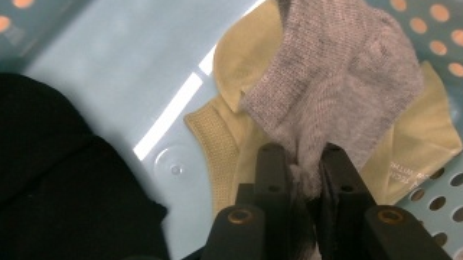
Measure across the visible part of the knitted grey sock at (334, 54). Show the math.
Actual span ≈ 5.8 cm
Edge pixels: (251, 116), (388, 15)
Span in the image = √((388 - 251)² + (116 - 15)²) = 170 px
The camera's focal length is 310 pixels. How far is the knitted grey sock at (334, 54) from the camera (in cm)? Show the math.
Depth = focal length · actual span / span in the image = 310 · 5.8 / 170 = 10.6 cm
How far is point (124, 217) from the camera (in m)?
0.154
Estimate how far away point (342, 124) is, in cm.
11.3
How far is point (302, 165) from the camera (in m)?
0.100
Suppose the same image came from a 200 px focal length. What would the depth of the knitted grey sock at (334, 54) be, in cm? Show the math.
Depth = focal length · actual span / span in the image = 200 · 5.8 / 170 = 6.8 cm
